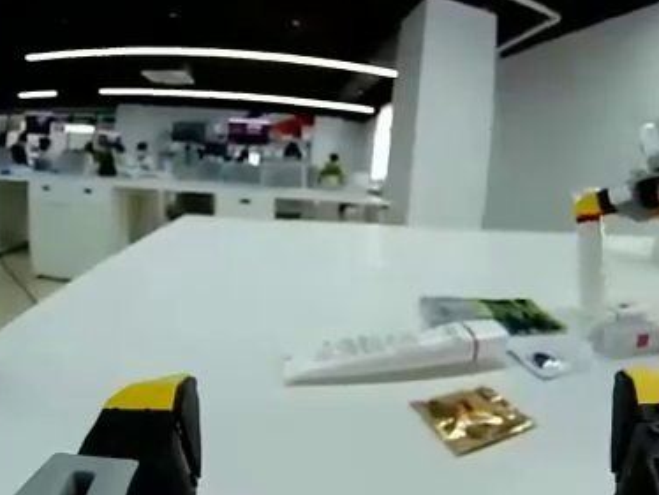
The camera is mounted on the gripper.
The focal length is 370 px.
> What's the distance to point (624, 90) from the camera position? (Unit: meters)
2.044
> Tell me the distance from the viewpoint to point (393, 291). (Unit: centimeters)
51.0
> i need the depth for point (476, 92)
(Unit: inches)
112.4
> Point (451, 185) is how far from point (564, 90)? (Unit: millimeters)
1506
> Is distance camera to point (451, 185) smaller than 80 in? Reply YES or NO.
NO
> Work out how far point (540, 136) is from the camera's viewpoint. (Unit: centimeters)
317.7
